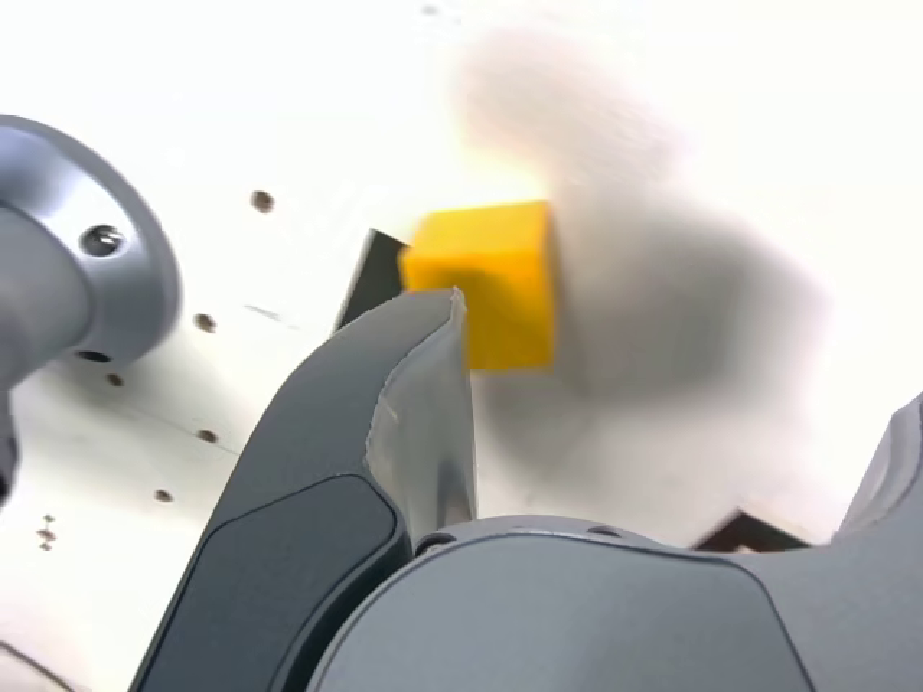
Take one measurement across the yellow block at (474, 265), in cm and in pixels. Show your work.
True size: about 5.2 cm
Edge pixels: (471, 209), (482, 367)
Size in the image = sqrt((482 - 471)^2 + (367 - 209)^2) = 158 px
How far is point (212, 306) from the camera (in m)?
0.235
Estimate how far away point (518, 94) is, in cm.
16.9
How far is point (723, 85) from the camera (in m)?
0.158
